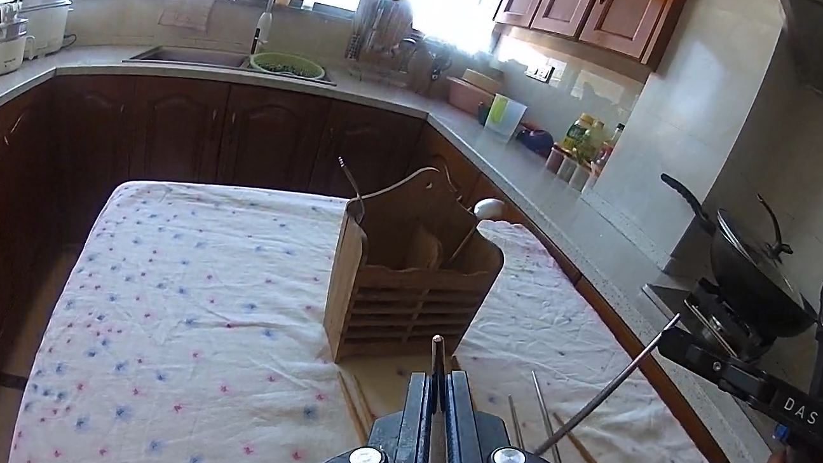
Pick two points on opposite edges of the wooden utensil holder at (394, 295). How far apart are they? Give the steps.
True size ≈ 18.0 cm
Edges: (407, 177), (417, 353)
Size in pixels = √((417 − 407)² + (353 − 177)²) = 176 px
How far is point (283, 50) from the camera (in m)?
1.416
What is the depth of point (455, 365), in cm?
42.7
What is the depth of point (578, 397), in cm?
45.7
